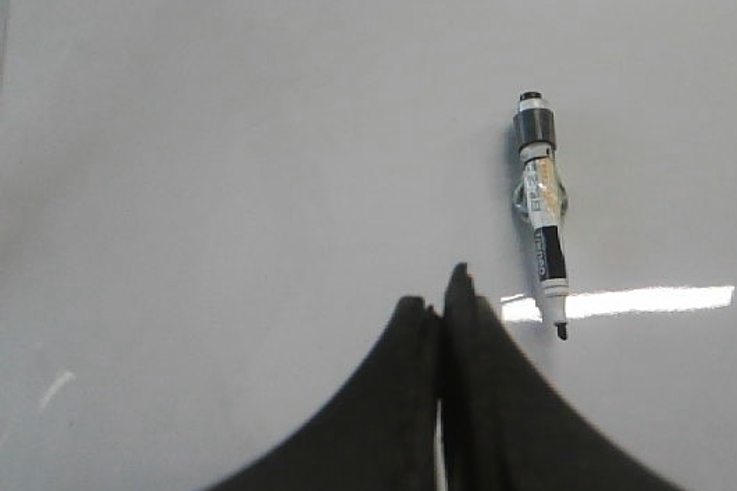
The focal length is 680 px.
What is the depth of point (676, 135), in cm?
40.4
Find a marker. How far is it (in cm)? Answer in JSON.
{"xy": [538, 198], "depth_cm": 37.3}
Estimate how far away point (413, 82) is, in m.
0.417
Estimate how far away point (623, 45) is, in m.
0.419
